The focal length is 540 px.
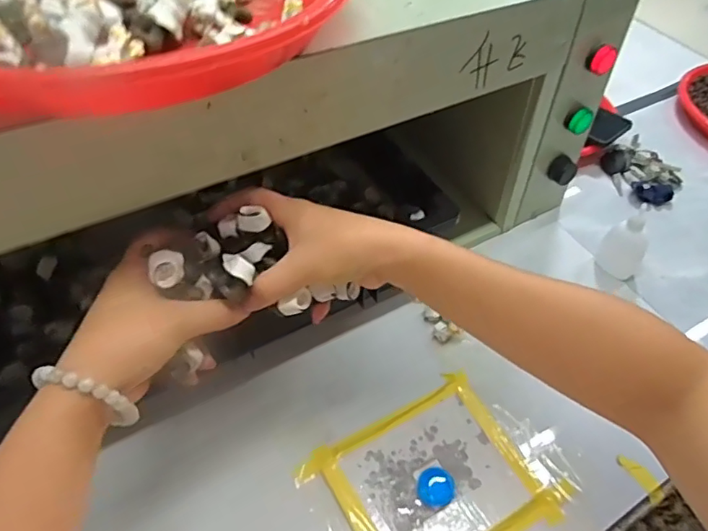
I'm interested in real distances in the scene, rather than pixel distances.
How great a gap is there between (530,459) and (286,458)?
0.205 meters

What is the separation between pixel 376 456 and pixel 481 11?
1.183 feet

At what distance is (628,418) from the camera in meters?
0.324

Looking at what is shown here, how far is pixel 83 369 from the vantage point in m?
0.294

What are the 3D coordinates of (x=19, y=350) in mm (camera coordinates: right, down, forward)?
(-267, 68, 465)

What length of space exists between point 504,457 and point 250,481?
0.210 meters

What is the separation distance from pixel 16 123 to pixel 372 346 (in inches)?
12.52

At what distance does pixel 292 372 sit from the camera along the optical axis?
476 millimetres

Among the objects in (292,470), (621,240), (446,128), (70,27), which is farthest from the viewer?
(446,128)

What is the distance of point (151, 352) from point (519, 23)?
1.158 feet

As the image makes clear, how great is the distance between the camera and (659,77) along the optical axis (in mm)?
848

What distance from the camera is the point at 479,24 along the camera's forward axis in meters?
0.391

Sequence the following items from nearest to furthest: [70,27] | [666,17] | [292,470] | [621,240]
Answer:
[70,27] < [292,470] < [621,240] < [666,17]

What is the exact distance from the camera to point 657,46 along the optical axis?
95.8cm

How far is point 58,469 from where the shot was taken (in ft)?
0.909

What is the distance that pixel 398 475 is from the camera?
1.442ft

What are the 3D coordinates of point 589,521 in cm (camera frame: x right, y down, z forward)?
(18.7, 20.2, 41.4)

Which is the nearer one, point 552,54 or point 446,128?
point 552,54

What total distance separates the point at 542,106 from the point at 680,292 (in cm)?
26.3

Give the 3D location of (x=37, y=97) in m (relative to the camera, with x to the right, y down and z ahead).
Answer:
(-0.154, -0.083, 0.278)

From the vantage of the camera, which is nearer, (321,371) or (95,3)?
(95,3)

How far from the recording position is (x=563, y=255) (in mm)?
625

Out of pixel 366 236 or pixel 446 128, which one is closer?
pixel 366 236
